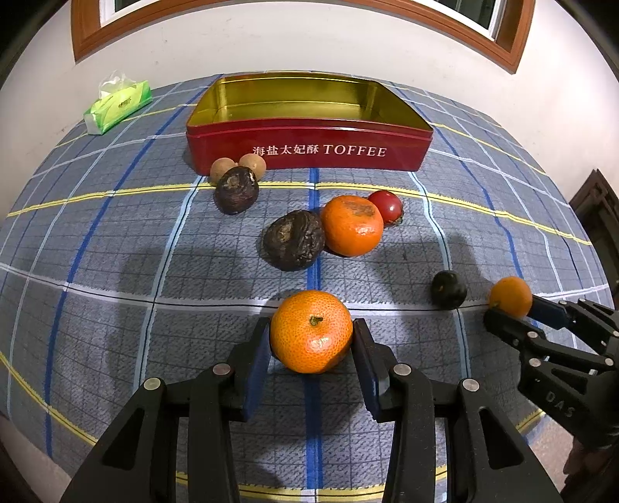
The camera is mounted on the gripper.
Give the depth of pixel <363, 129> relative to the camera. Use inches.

Close to 7.1 in.

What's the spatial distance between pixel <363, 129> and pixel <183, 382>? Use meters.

About 0.213 m, straight-line.

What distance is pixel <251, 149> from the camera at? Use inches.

Around 7.1 in.

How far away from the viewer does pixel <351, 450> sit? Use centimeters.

Roughly 9.5 cm from the viewpoint.

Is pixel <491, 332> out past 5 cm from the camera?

Yep

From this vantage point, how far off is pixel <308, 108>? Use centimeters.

Close to 29.3 cm.

